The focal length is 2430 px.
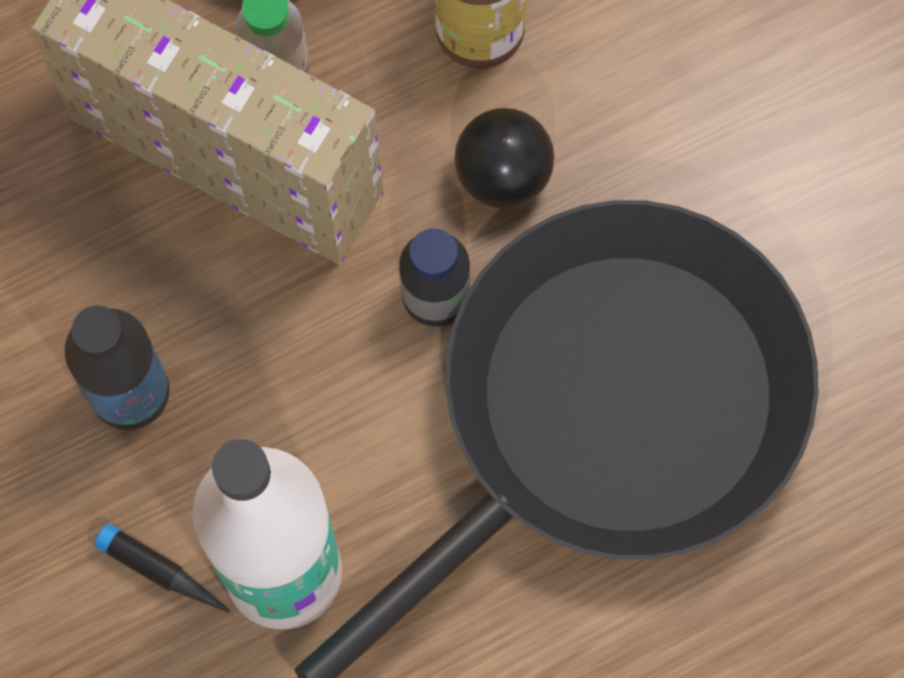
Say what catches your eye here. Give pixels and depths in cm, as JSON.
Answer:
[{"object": "bottle", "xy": [267, 535], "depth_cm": 135.1}, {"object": "box", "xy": [217, 115], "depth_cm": 148.8}]

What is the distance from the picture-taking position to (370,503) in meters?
1.582

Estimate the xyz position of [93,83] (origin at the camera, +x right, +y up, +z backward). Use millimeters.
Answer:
(-228, 163, -1543)

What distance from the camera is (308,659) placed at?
1.484 meters

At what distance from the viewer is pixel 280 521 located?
1.349 meters

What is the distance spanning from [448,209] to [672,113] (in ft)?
0.550

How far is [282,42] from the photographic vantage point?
1589mm

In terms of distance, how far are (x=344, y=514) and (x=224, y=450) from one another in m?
0.306

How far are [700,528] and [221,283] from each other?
1.175ft

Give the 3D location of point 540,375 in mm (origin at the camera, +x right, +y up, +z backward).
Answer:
(59, -24, -1601)

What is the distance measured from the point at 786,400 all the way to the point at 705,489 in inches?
3.07

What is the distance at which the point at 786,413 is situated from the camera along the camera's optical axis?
1.573m

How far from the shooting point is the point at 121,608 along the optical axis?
5.133ft

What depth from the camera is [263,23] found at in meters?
1.568

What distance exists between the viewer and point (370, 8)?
167.8 cm

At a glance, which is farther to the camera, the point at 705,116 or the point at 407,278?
the point at 705,116
